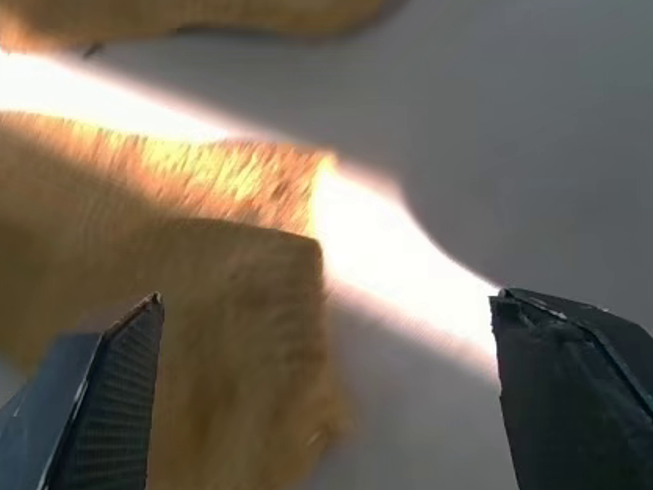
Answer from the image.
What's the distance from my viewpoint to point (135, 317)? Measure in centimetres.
The camera is 9 centimetres from point (135, 317).
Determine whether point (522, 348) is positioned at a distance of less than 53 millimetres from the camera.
no
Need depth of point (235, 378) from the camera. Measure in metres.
Point (235, 378) sits about 0.13 metres away.
